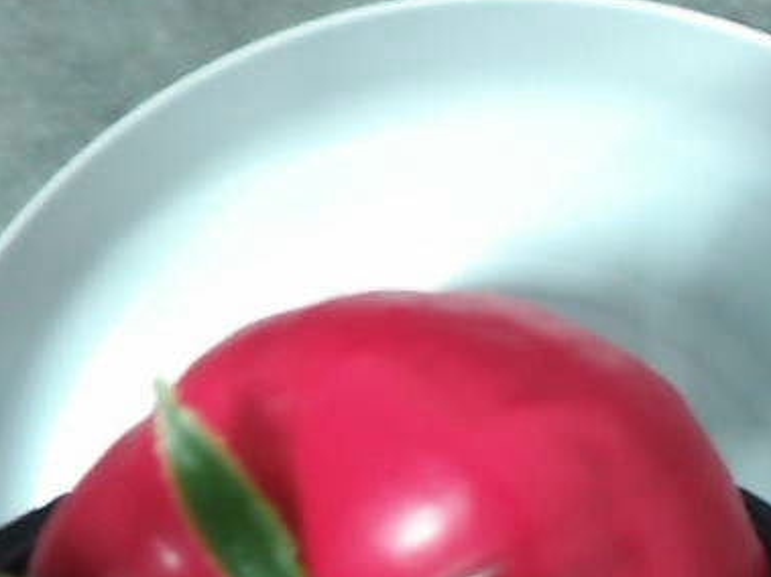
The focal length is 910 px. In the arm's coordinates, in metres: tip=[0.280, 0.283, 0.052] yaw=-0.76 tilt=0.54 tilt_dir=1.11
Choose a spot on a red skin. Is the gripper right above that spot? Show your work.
Red skin: pixel (426, 527)
Going straight down, the gripper lands at: (408, 520)
Gap right in the picture ~ 0.009 m
Gap up in the picture ~ 0.005 m
Picture right, in the arm's axes = (cos(yaw), sin(yaw)) = (cos(-0.76), sin(-0.76)) = (0.725, -0.689)
Picture up, in the arm's axes = (-sin(yaw), cos(yaw)) = (0.689, 0.725)
Move = gap right * picture right + gap up * picture up = 0.009 * (0.725, -0.689) + 0.005 * (0.689, 0.725) = (0.010, -0.003) m
Target = tip + move = (0.280, 0.283) + (0.010, -0.003) = (0.290, 0.280) m
Length of the move = sqrt(0.010**2 + (-0.003)**2) = 0.010 m
Lined up (within 0.02 m)? 0.010 < 0.02, so yes
